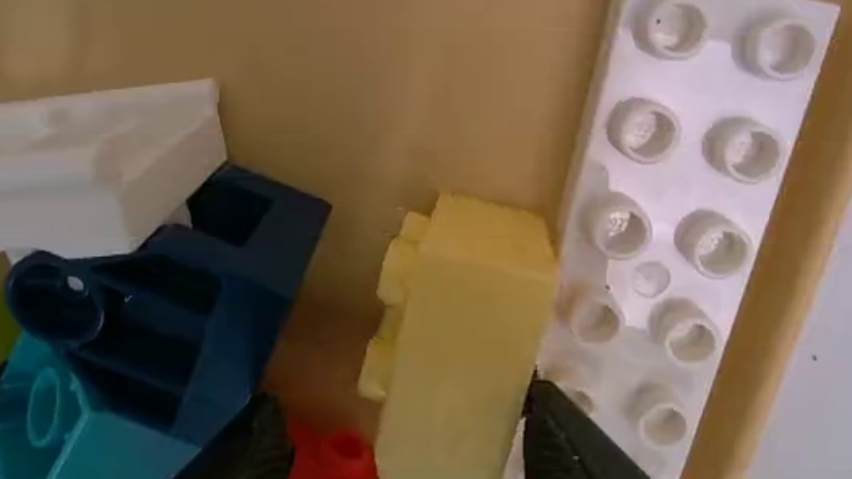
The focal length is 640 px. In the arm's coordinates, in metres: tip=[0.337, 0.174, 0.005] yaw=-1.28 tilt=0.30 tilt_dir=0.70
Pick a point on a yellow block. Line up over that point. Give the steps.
Yellow block: pixel (473, 340)
Where the gripper would land: (405, 419)
Offset right in the image ~ 0.010 m
Offset up in the image ~ 0.013 m
Image right, in the arm's axes = (cos(yaw), sin(yaw)) = (cos(-1.28), sin(-1.28)) = (0.287, -0.958)
Image up, in the arm's axes = (-sin(yaw), cos(yaw)) = (0.958, 0.287)
Move = offset right * image right + offset up * image up = 0.010 * (0.287, -0.958) + 0.013 * (0.958, 0.287) = (0.015, -0.006) m
Goal = tip + move = (0.337, 0.174) + (0.015, -0.006) = (0.352, 0.168) m
Length of the move = sqrt(0.015**2 + (-0.006)**2) = 0.016 m
Lined up before the move (within 0.02 m)? 0.016 < 0.02, so yes
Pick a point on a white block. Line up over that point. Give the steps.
White block: pixel (685, 176)
Where the gripper would land: (405, 419)
Offset right in the image ~ 0.045 m
Offset up in the image ~ 0.034 m
Image right, in the arm's axes = (cos(yaw), sin(yaw)) = (cos(-1.28), sin(-1.28)) = (0.287, -0.958)
Image up, in the arm's axes = (-sin(yaw), cos(yaw)) = (0.958, 0.287)
Move = offset right * image right + offset up * image up = 0.045 * (0.287, -0.958) + 0.034 * (0.958, 0.287) = (0.045, -0.033) m
Goal = tip + move = (0.337, 0.174) + (0.045, -0.033) = (0.382, 0.141) m
Length of the move = sqrt(0.045**2 + (-0.033)**2) = 0.056 m
Lined up before the move (within 0.02 m)? 0.056 >= 0.02, so no
